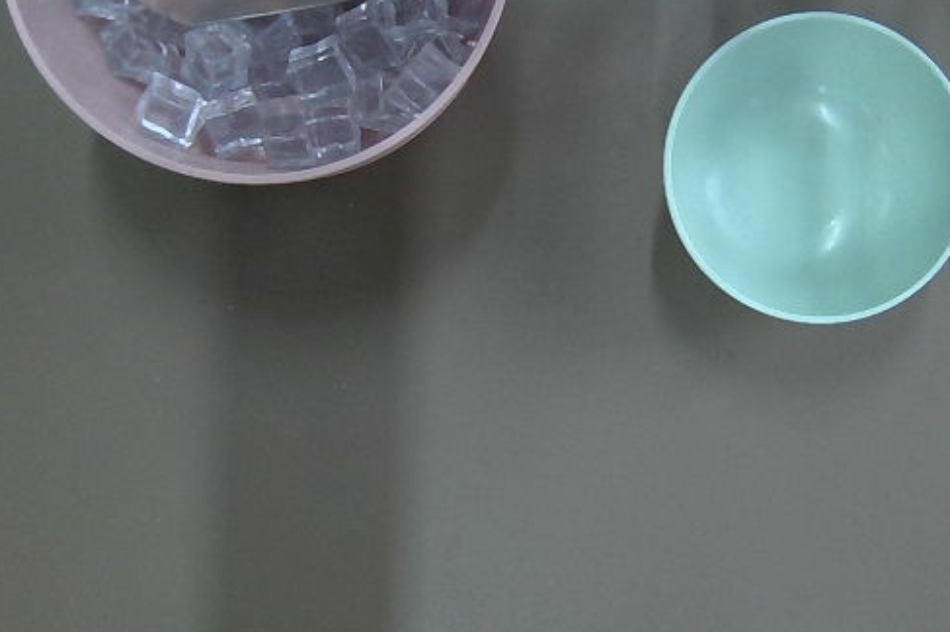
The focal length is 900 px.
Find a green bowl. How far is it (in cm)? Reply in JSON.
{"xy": [820, 168], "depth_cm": 43.9}
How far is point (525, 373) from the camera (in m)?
0.441
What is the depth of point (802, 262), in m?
0.436
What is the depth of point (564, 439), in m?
0.441
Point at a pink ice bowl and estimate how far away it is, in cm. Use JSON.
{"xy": [63, 82], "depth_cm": 34.8}
